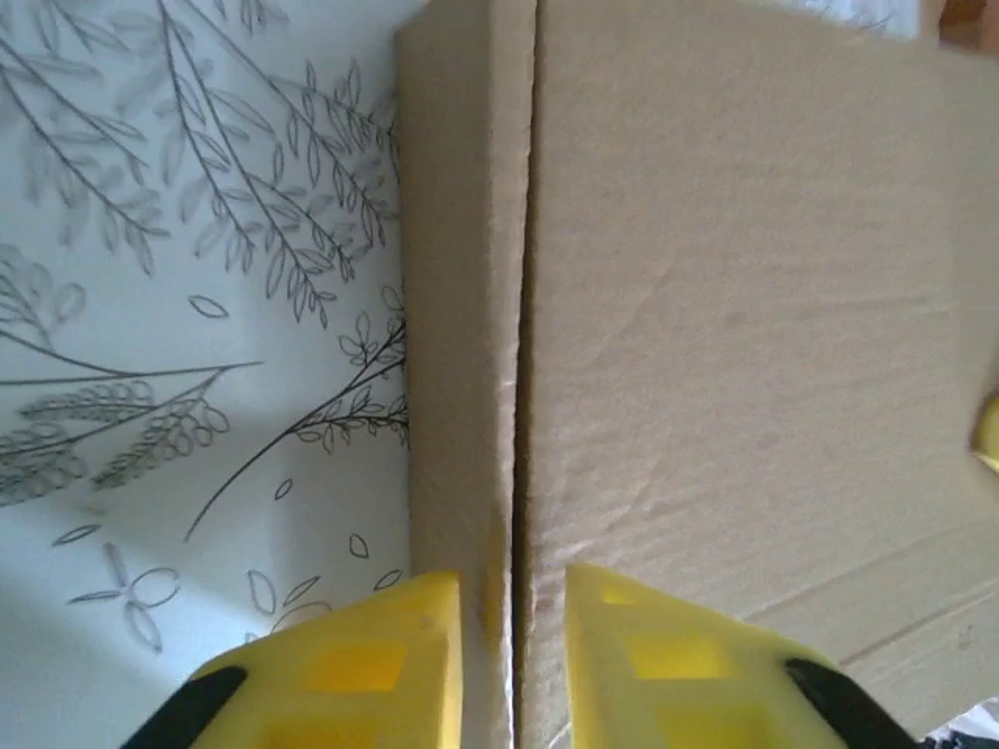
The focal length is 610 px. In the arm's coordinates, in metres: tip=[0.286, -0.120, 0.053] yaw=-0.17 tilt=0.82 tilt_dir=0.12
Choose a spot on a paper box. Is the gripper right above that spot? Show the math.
Paper box: pixel (734, 312)
Spot straight below the gripper: (375, 518)
Offset right in the image ≈ 0.066 m
Offset up in the image ≈ 0.037 m
Image right, in the arm's axes = (cos(yaw), sin(yaw)) = (cos(-0.17), sin(-0.17)) = (0.986, -0.169)
Image up, in the arm's axes = (-sin(yaw), cos(yaw)) = (0.169, 0.986)
Move = offset right × image right + offset up × image up = 0.066 × (0.986, -0.169) + 0.037 × (0.169, 0.986) = (0.071, 0.025) m
Target = tip + move = (0.286, -0.120) + (0.071, 0.025) = (0.357, -0.095) m
Distance to move = √(0.071² + 0.025²) = 0.075 m
Lined up (within 0.02 m)? 0.075 ≥ 0.02, so no
